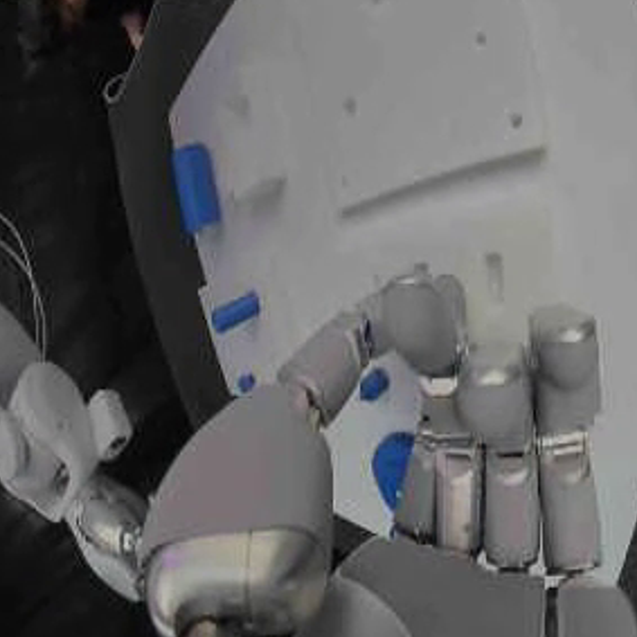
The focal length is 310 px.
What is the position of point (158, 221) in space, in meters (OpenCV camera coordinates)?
(-0.245, -0.120, 0.442)

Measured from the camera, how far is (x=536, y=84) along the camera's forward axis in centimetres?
8.6

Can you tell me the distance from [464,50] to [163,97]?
358mm

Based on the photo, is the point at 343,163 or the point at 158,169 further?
the point at 158,169

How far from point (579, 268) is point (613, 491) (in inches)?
3.82

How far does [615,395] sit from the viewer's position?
0.09 meters

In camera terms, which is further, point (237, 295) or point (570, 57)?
point (237, 295)

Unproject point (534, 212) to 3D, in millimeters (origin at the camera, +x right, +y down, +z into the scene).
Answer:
(82, -36, 100)

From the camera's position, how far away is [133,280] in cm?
63.2

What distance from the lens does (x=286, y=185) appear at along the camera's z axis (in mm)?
208

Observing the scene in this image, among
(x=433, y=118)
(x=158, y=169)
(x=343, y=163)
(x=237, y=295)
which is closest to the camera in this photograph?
(x=433, y=118)

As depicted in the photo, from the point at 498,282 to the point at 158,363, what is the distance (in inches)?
29.24

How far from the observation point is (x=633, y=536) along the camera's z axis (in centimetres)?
9.4

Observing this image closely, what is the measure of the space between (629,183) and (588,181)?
0.054ft

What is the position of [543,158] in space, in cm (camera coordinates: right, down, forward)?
(8.6, -5.4, 9.6)

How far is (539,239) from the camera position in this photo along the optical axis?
0.10 meters

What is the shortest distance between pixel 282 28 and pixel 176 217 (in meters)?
0.27

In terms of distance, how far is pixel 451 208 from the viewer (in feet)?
0.43

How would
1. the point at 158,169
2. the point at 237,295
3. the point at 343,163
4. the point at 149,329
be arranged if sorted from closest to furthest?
the point at 343,163 < the point at 237,295 < the point at 158,169 < the point at 149,329

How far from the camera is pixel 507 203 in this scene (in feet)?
0.37

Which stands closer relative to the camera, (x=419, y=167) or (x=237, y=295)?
(x=419, y=167)

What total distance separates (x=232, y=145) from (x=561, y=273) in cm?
21.3

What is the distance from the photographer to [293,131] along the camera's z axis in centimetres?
19.0
